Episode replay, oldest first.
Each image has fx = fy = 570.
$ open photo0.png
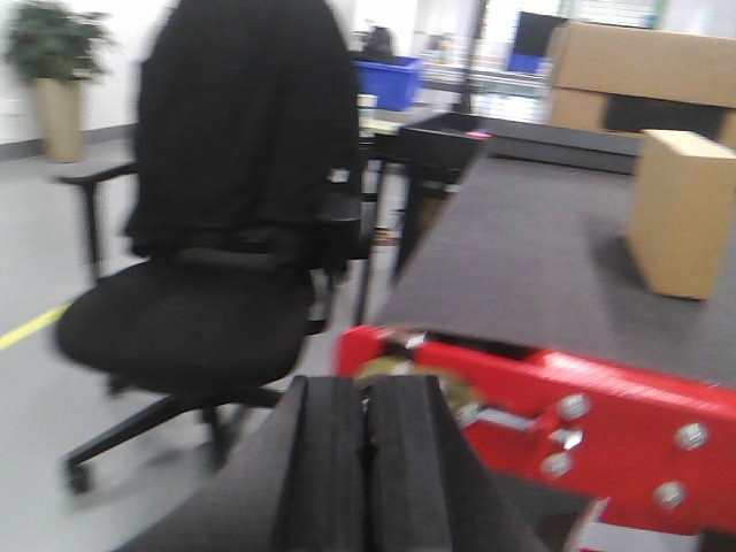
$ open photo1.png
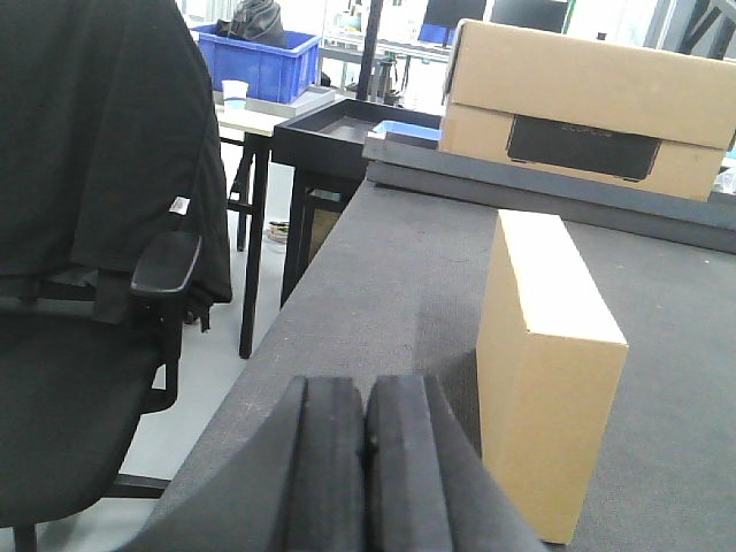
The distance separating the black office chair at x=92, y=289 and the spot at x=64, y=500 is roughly 45.0 centimetres.
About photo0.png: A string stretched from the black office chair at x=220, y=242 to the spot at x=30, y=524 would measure 71.2 centimetres.
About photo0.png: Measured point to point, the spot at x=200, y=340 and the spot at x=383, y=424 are 102.3 centimetres apart.
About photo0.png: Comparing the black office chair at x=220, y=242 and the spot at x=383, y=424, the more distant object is the black office chair at x=220, y=242.
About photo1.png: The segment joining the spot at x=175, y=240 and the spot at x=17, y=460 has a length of 39.9 centimetres.
